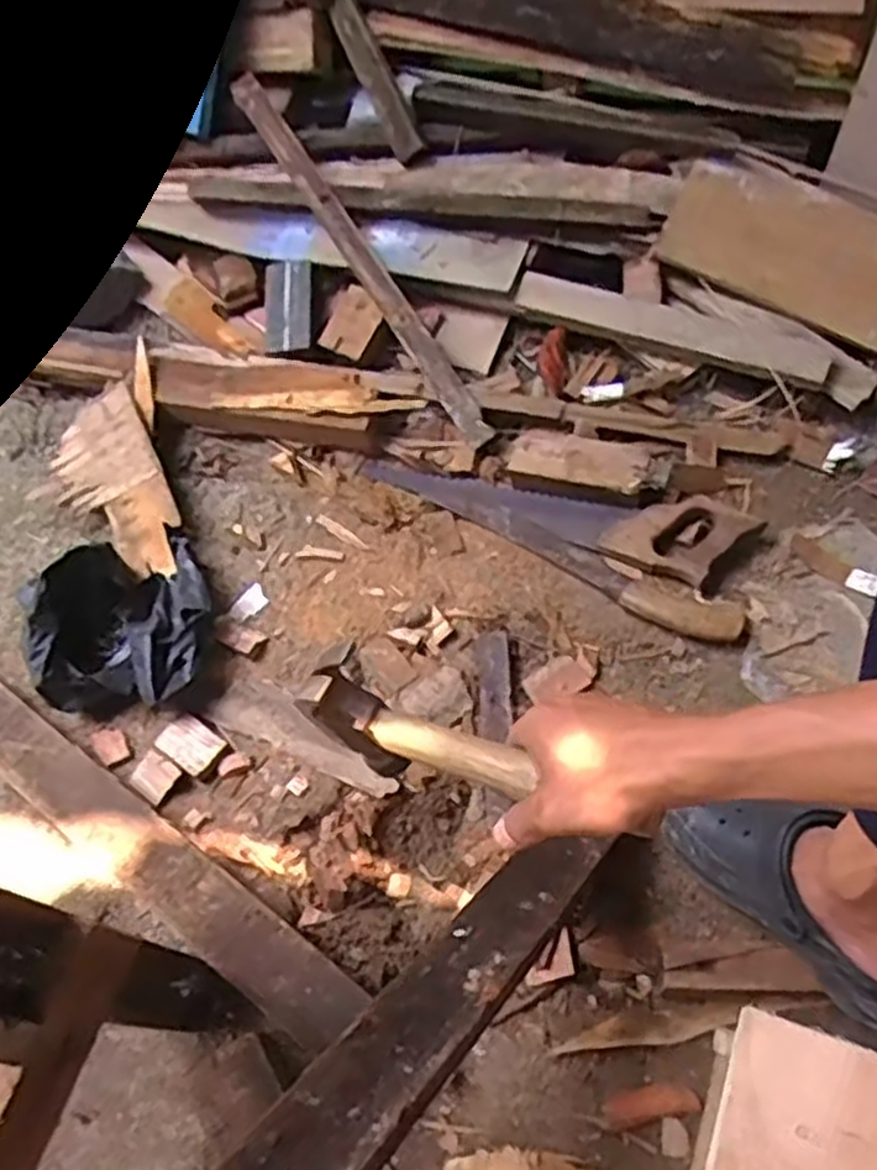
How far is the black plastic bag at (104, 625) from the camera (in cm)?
84.2
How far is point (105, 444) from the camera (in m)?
0.928
